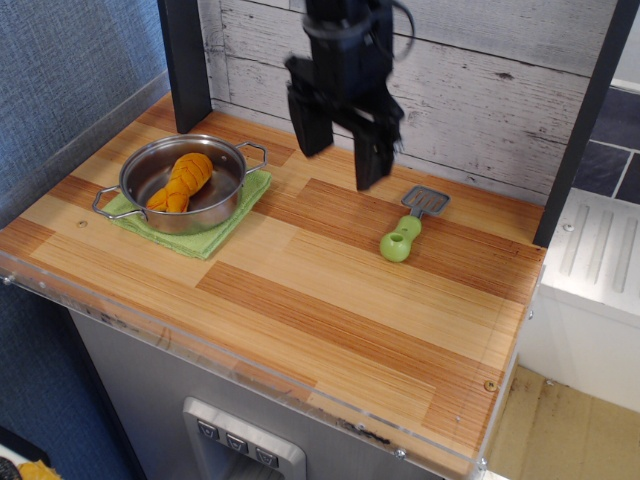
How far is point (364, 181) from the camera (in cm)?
40.5
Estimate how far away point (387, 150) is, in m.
0.382
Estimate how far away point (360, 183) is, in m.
0.411
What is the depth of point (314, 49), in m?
0.370
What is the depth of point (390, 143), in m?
0.376
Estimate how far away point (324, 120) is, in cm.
43.7
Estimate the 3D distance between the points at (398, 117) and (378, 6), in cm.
7.0
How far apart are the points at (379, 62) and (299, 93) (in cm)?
6.1
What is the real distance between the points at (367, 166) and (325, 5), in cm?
10.2
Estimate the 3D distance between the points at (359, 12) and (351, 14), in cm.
1.2
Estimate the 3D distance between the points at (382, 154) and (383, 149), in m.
0.005
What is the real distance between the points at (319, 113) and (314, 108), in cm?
0.5
